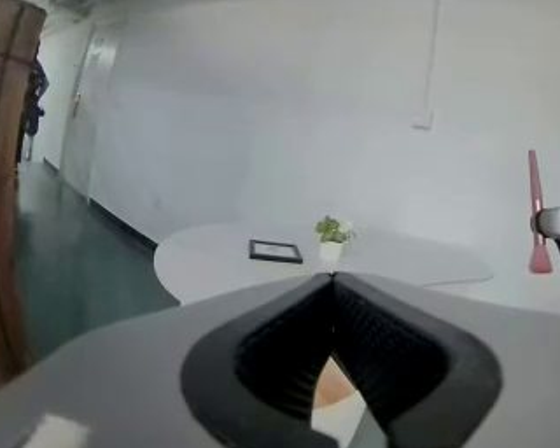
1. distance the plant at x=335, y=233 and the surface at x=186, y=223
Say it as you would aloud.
One hundred forty-seven centimetres
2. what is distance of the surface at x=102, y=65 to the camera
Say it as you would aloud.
Two hundred forty-eight centimetres
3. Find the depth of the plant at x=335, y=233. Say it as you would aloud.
Seventy-nine centimetres
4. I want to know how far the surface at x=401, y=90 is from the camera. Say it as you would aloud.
One hundred thirteen centimetres
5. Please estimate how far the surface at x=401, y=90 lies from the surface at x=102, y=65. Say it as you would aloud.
Three hundred twenty-two centimetres
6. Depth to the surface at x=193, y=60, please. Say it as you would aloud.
One hundred seventy-seven centimetres
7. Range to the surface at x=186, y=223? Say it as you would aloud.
One hundred ninety-nine centimetres
